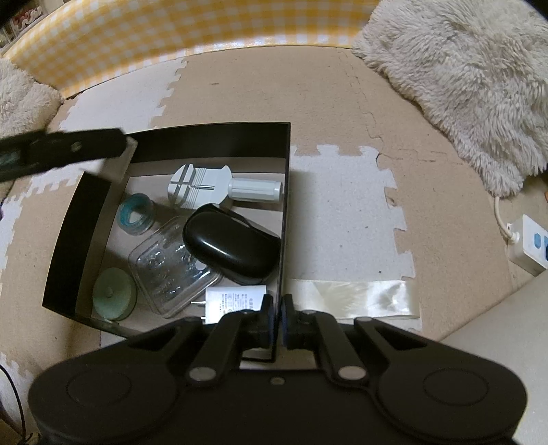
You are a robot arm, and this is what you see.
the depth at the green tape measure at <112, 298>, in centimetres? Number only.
19.1
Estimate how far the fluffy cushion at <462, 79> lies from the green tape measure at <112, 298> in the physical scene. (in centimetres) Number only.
43.5
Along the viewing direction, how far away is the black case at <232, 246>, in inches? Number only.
7.1
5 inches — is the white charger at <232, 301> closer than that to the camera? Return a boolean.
false
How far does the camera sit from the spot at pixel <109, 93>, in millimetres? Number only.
362
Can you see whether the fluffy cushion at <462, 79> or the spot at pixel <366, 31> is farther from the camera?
spot at pixel <366, 31>
